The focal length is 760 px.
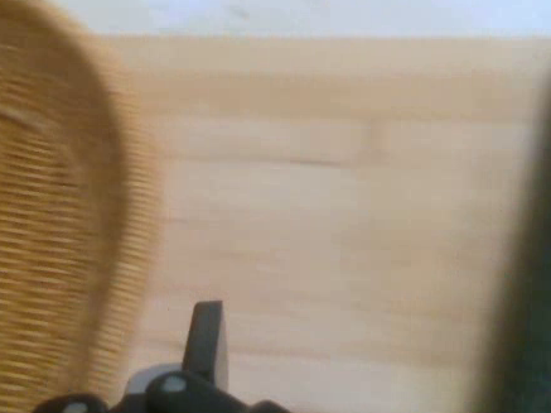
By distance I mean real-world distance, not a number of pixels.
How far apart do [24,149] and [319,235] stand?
15.8 centimetres

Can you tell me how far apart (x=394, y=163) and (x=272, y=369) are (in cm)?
11.4

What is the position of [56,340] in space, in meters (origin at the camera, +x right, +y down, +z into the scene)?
(-0.105, 0.064, 0.365)

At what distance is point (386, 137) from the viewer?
1.229 feet

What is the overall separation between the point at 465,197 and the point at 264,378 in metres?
0.13

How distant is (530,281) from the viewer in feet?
1.07

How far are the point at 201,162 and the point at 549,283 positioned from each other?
0.17 meters

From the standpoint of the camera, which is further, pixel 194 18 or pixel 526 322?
pixel 194 18

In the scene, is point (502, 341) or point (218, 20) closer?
point (502, 341)

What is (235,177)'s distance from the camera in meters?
0.38

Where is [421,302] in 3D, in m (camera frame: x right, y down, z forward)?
(0.067, 0.044, 0.354)

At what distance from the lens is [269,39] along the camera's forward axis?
0.39 metres

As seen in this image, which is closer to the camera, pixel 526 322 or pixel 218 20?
pixel 526 322

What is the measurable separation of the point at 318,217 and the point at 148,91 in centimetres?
11.1

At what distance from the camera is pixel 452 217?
36.2 centimetres

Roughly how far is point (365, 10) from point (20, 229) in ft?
0.68

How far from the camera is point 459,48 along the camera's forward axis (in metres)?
0.38

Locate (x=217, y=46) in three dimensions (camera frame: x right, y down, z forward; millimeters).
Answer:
(-30, -84, 395)

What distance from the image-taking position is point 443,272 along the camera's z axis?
1.170 ft

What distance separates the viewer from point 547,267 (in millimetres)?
323

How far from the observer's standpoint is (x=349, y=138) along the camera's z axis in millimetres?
376
